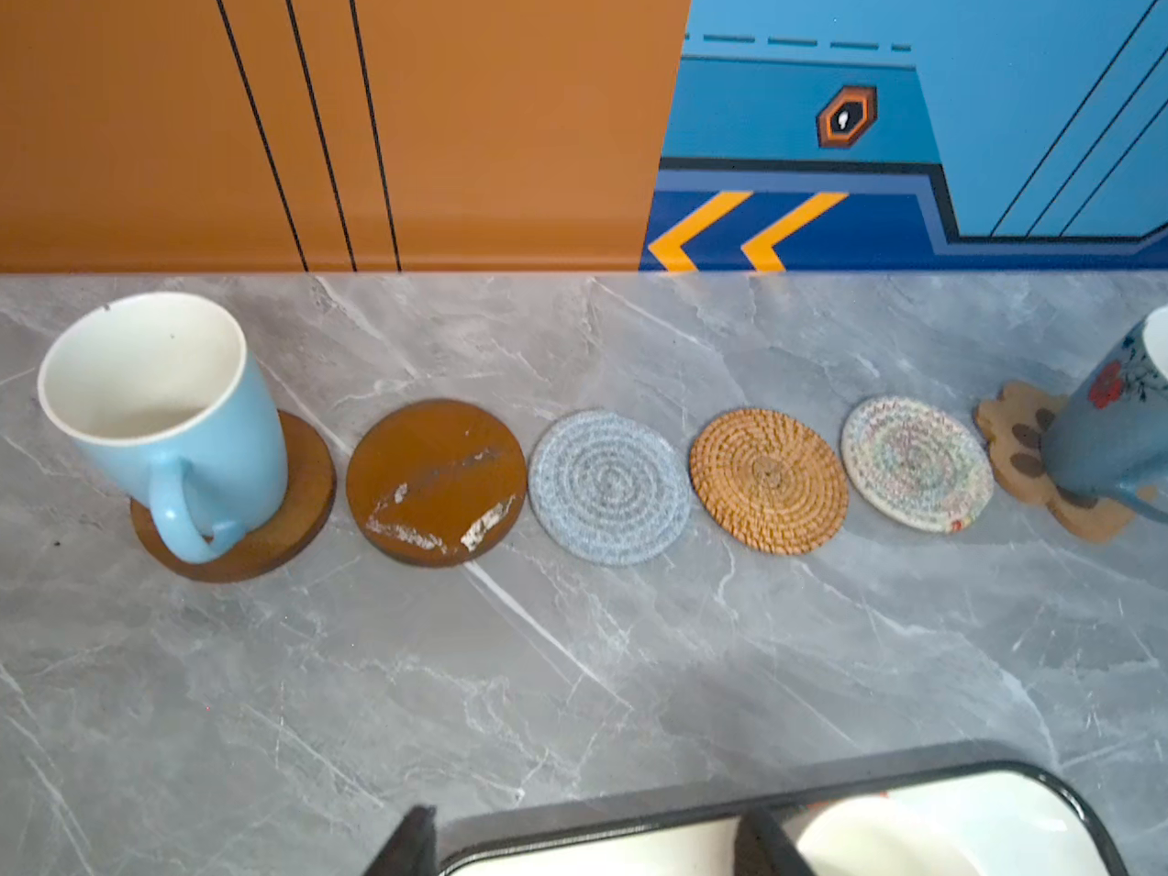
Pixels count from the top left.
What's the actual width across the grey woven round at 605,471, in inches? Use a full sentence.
The grey woven round at 605,471 has a width of 4.2 in.
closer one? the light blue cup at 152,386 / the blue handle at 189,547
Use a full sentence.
Comparing how far the light blue cup at 152,386 and the blue handle at 189,547 are from the camera, the nearer is the blue handle.
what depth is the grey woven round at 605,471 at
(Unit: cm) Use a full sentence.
The grey woven round at 605,471 has a depth from the camera of 40.2 cm.
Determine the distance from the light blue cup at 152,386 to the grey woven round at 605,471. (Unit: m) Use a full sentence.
The straight-line distance between the light blue cup at 152,386 and the grey woven round at 605,471 is 0.251 m.
